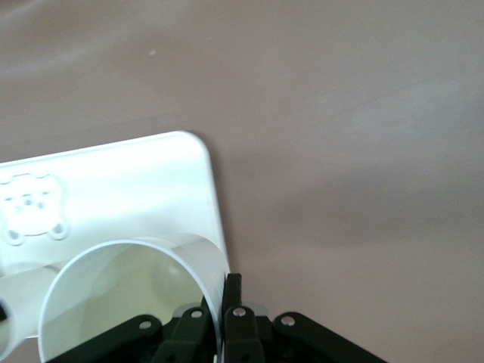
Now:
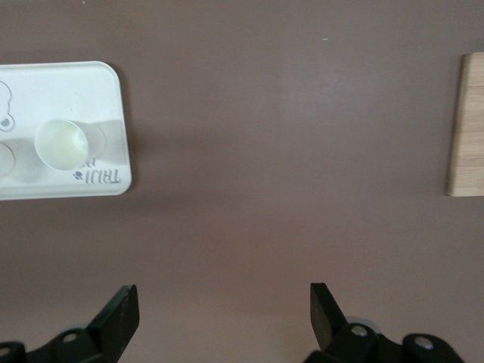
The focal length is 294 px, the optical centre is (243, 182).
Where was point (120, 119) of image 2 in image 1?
[212, 212]
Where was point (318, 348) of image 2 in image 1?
on the gripper
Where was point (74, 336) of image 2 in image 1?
on the gripper
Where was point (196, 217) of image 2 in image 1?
hidden
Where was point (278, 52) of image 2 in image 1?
[465, 77]
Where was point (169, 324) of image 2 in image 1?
out of view
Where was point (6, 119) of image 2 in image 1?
[59, 225]
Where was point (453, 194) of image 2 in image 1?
out of view
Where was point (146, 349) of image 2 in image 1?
out of view
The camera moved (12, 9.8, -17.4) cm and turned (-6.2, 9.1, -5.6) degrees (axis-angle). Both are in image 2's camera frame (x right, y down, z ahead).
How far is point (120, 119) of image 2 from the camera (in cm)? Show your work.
Match in image 1: (212, 212)
Lens distortion: small
With the camera's turn undone = (212, 212) rotated by (6.2, -9.1, 5.6) degrees = (163, 175)
Parallax in y = 175 - 119 = 56 px
Pixels from centre = 175 - 182 = -7 px
Depth = (focal length · move down - pixels from centre · move ahead) / parallax = (294 · 9.8 - (-7) · (-17.4)) / 56 = (2881.2 - 121.8) / 56 = 2759.4 / 56 = 49.3 cm
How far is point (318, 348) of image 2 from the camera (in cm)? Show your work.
Match in image 1: it moves with the camera, so can't triangulate
Depth ≈ 59.9 cm
